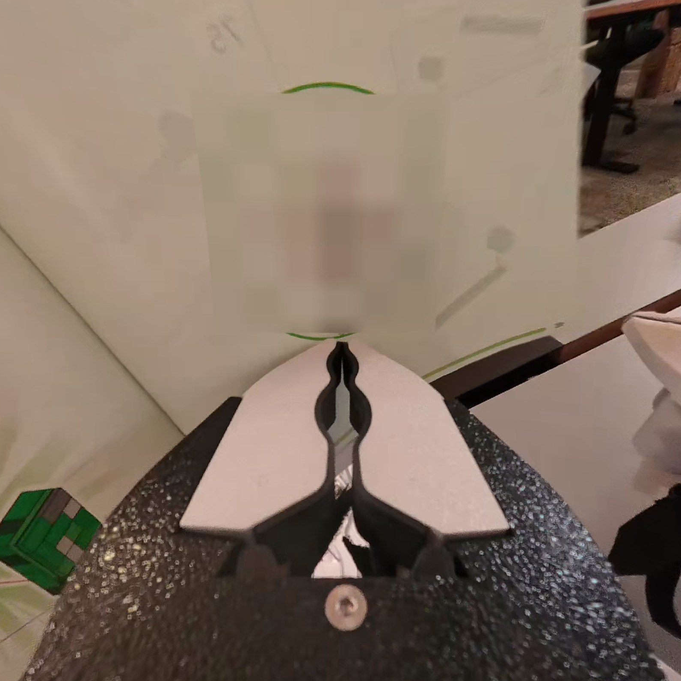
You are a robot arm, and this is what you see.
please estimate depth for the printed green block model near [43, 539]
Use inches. 4.3
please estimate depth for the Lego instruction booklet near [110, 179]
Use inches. 3.9
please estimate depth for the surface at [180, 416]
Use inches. 4.9
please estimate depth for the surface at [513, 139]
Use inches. 4.8
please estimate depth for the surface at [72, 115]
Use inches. 3.7
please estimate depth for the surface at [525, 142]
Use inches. 4.8
